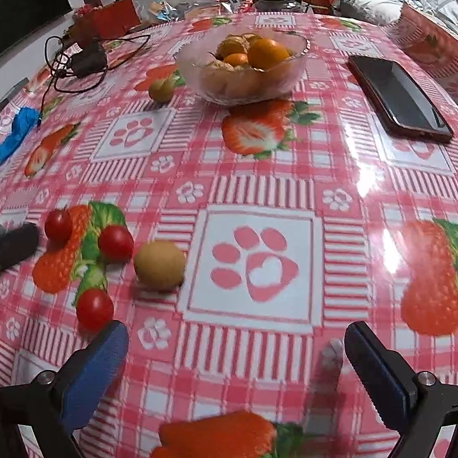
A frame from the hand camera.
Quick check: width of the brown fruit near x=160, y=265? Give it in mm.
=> 27 millimeters wide.
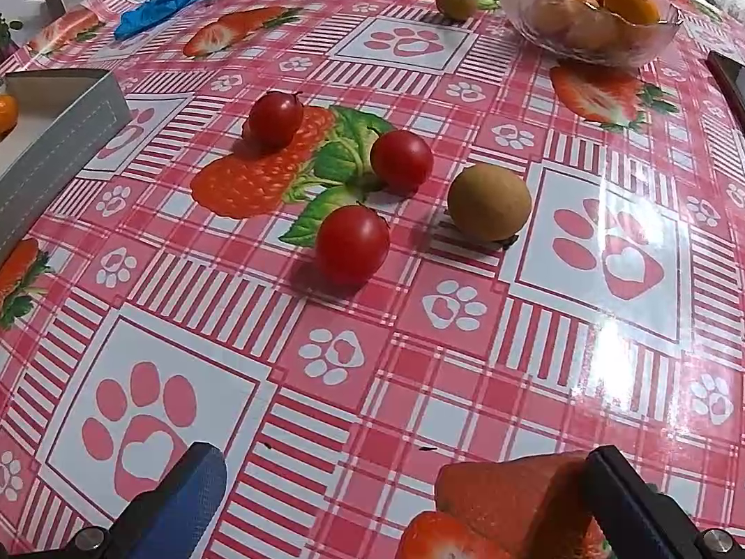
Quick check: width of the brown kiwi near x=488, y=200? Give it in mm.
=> 27 millimeters wide.
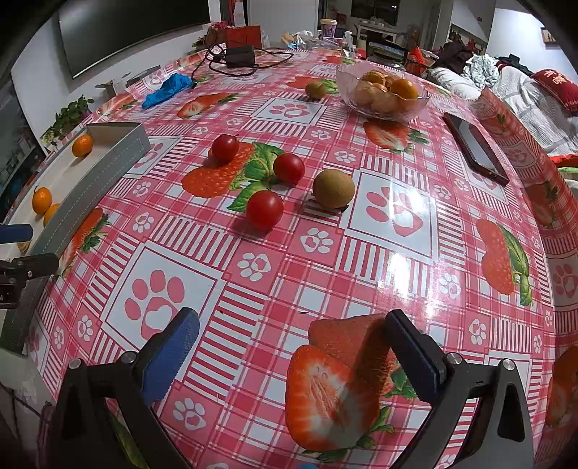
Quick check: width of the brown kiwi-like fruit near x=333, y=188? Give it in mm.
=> 27 millimeters wide.
